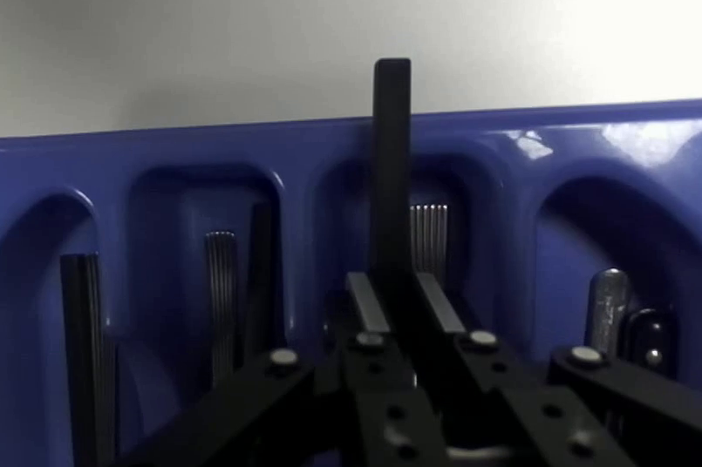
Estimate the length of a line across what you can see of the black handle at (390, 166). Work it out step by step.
Actual size ≈ 5.7 cm
Edges: (390, 58), (390, 272)
Apparent size = 272 − 58 = 214 px
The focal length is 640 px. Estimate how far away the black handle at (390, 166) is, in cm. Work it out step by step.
Distance from the camera = focal length × actual size / apparent size = 640 × 5.7 / 214 = 17.0 cm
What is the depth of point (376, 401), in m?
0.102
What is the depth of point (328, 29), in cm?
25.0
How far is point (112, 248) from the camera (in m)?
0.226
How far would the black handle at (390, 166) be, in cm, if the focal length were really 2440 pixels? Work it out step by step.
Distance from the camera = focal length × actual size / apparent size = 2440 × 5.7 / 214 = 65.0 cm
